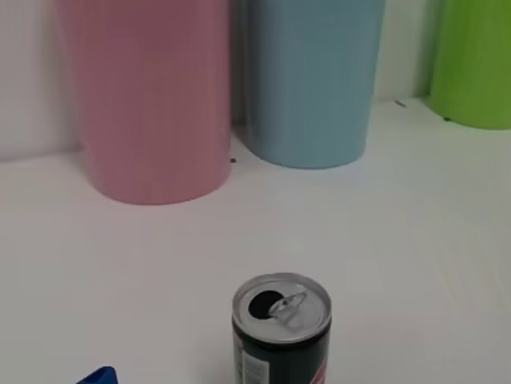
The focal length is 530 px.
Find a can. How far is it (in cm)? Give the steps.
Pixel: (282, 369)
Edge pixels: (235, 367), (325, 367)
Span in the image = 325 − 235 = 90 px
Actual span ≈ 4.8 cm
Distance = focal length × actual span ÷ span in the image = 530 × 4.8 ÷ 90 = 28.3 cm
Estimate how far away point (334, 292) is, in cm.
43.6
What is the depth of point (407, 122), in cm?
75.3
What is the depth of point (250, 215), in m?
0.531
